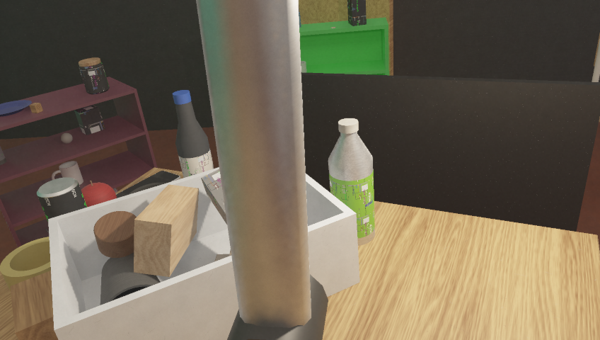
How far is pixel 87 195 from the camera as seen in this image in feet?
2.93

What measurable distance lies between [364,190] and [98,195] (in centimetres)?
51.5

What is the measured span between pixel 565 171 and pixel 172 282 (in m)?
0.89

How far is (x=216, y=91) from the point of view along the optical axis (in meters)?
0.28

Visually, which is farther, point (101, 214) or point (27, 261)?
point (27, 261)

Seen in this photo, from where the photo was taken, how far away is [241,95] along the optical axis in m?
0.27

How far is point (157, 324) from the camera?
55.1 cm

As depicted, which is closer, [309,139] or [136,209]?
[136,209]

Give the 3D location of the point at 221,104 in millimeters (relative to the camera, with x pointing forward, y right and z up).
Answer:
(280, -47, 39)

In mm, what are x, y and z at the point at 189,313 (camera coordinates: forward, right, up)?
(566, -134, -173)

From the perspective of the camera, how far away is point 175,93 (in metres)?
0.84

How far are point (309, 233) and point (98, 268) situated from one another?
377 mm

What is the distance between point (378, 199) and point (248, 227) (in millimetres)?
992

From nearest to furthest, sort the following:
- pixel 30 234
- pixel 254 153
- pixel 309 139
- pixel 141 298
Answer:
pixel 254 153
pixel 141 298
pixel 309 139
pixel 30 234

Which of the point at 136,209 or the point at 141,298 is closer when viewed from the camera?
the point at 141,298

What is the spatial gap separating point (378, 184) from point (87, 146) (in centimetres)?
108.4

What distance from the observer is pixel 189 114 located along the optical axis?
2.765 feet

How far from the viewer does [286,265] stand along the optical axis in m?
0.33

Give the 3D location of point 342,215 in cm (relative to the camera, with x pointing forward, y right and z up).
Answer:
(63.3, 5.7, -6.2)

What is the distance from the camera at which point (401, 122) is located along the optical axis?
1143 millimetres

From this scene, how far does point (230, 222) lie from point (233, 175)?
4.3cm

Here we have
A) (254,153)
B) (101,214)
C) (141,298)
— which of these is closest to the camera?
(254,153)

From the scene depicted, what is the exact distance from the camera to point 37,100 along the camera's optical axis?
170.2cm
